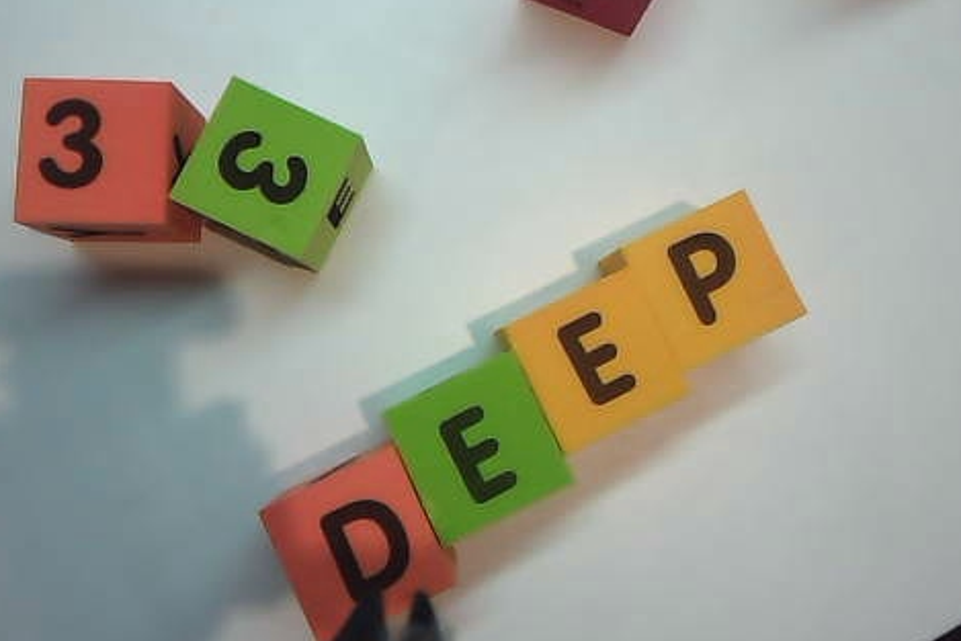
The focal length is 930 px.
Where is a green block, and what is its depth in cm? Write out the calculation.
Location: (273, 171)
Edge pixels: (241, 238), (306, 111)
Apparent span = √((306 - 241)² + (238 - 111)²) = 143 px
Real span ≈ 5.0 cm
Depth = focal length · real span / apparent span = 930 · 5.0 / 143 = 32.5 cm
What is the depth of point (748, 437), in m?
0.372
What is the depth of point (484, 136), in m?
0.382
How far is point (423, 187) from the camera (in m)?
0.378
